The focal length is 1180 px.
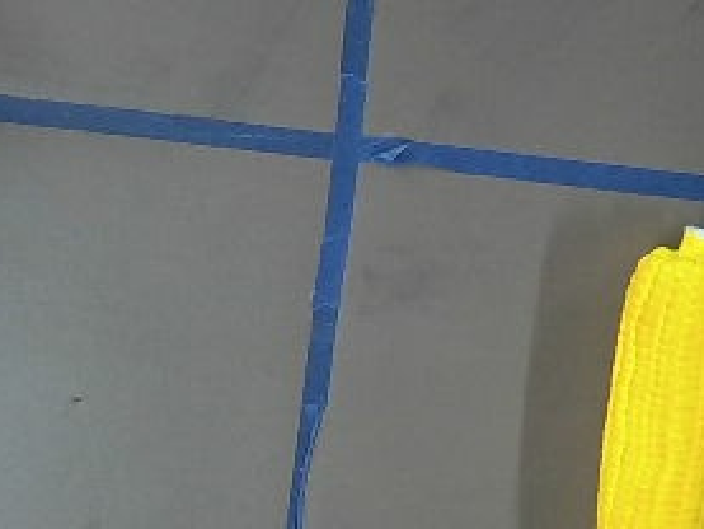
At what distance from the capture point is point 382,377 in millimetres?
464

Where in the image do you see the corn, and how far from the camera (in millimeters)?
[677, 453], 426 millimeters

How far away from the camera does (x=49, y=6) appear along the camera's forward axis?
440mm

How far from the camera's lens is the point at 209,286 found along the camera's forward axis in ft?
1.50

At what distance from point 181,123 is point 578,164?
15.1cm

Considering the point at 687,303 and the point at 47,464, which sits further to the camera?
the point at 47,464

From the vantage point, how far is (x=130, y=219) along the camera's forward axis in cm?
45.2

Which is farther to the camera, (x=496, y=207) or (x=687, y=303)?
(x=496, y=207)

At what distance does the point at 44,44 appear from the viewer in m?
0.44

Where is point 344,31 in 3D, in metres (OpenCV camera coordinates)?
(-0.003, -0.086, 0.444)

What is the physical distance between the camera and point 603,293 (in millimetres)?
461

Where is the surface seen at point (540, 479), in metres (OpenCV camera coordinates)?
(0.076, 0.086, 0.471)

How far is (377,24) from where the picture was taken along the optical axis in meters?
0.44

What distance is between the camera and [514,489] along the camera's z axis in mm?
472

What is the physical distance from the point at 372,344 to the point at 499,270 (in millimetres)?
57

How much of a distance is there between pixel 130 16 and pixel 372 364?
0.16 m

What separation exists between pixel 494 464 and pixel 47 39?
23.7 cm
